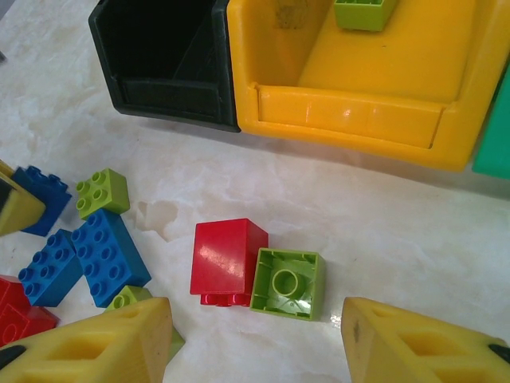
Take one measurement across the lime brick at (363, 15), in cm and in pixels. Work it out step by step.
True size ≈ 3.5 cm
Edges: (335, 15), (390, 15)
Size in the image = 390 − 335 = 55 px
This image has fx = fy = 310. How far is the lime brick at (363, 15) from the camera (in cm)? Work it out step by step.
Distance from the camera = focal length × true size / size in the image = 310 × 3.5 / 55 = 19.7 cm
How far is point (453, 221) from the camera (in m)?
0.155
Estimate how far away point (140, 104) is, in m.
0.232
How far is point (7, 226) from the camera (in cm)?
20.4
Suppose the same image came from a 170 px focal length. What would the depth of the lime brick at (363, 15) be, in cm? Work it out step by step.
Distance from the camera = focal length × true size / size in the image = 170 × 3.5 / 55 = 10.8 cm
